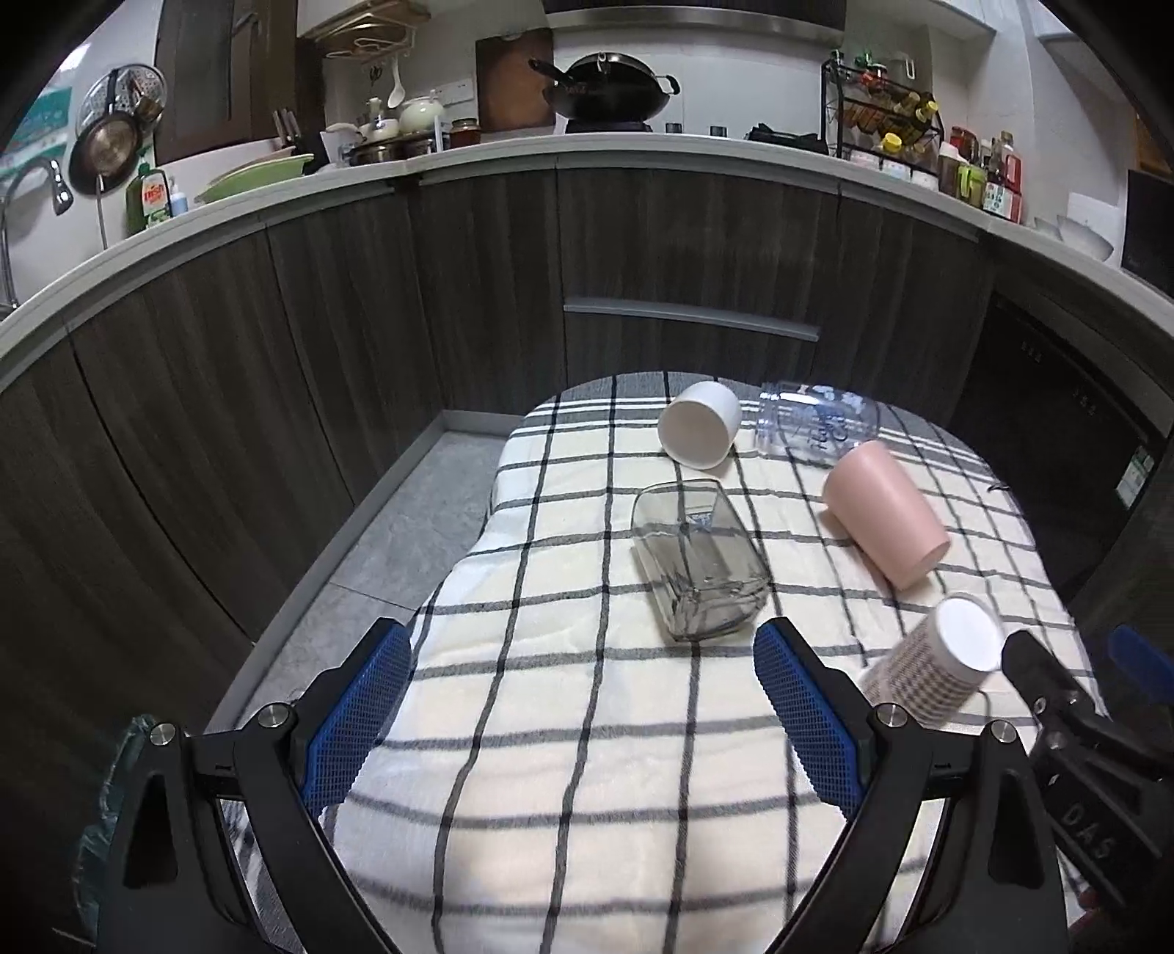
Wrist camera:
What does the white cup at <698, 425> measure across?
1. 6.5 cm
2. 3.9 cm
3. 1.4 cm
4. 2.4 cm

1

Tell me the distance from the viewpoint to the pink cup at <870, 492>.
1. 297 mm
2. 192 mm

1

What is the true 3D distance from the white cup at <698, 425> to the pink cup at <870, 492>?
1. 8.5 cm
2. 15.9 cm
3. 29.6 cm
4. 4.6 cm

2

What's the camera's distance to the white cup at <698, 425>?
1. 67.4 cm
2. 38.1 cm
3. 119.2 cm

2

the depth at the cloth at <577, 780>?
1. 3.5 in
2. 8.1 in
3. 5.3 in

2

